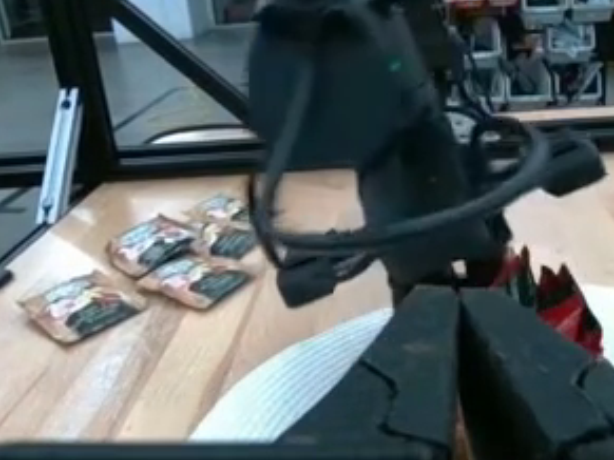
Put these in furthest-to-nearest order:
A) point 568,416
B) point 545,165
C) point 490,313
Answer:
point 545,165
point 490,313
point 568,416

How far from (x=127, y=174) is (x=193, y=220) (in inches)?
6.74

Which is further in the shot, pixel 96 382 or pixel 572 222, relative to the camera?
pixel 572 222

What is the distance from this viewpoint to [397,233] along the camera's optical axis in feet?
1.018

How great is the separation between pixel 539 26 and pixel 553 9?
0.068 meters

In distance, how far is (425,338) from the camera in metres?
0.082

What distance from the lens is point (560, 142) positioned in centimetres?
35.3

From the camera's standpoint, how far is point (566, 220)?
0.552 m

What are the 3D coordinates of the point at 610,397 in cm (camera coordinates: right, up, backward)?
(3.0, -1.6, -6.5)

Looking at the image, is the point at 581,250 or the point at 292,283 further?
the point at 581,250

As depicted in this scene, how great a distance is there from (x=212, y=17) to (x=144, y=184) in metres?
4.327

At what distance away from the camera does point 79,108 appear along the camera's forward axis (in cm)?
72.6

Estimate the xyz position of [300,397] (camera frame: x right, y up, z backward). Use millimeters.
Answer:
(-2, -91, -386)

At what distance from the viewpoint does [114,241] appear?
59.8 centimetres

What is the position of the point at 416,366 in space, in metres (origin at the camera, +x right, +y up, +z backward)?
(0.012, -0.015, -0.074)

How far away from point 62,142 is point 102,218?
102mm

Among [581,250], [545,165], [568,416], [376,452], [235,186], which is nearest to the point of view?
[376,452]

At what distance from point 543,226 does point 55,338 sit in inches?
14.60

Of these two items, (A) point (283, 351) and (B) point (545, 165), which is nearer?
(B) point (545, 165)

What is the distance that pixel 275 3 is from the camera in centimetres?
27.0

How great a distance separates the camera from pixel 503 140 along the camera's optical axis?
1.197 ft

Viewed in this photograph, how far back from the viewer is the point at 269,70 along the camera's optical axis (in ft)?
0.904
